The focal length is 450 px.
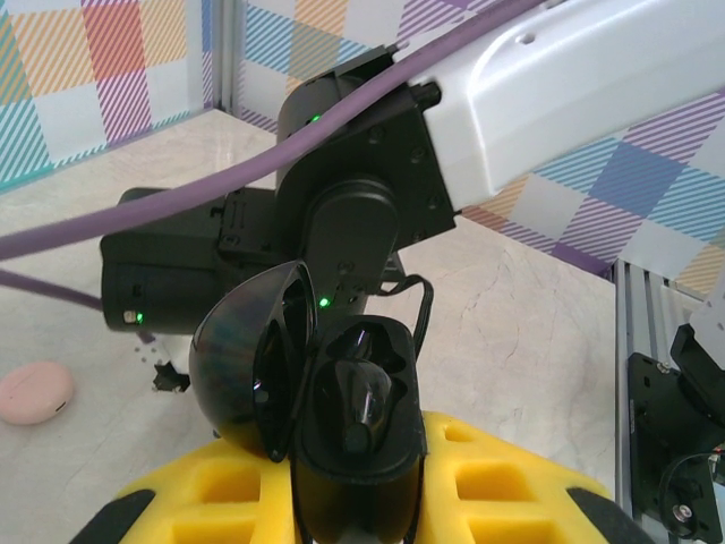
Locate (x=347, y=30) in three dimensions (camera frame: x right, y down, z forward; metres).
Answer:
(-0.014, -0.377, 0.685)

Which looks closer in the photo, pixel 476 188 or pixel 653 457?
pixel 476 188

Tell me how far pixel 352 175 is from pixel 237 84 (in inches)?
29.91

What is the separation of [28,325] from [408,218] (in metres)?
0.38

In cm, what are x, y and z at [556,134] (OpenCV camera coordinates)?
(7.5, -5.2, 16.5)

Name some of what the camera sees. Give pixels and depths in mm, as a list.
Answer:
- small pink disc [34, 393]: 327 mm
- black charging case [358, 436]: 63 mm
- lid [242, 360]: 61 mm

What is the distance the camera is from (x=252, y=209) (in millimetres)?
206

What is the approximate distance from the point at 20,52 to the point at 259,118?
40.0 cm

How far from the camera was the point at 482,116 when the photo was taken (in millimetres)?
154

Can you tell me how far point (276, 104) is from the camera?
2.651ft

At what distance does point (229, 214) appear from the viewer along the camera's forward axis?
0.20m

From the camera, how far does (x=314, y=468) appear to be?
0.06 metres

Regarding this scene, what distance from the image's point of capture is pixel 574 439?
16.54 inches

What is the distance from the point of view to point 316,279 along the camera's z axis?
17.4 centimetres

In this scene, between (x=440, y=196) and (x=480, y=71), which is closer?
(x=480, y=71)

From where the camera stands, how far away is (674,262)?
656mm

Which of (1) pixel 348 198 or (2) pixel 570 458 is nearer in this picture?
(1) pixel 348 198
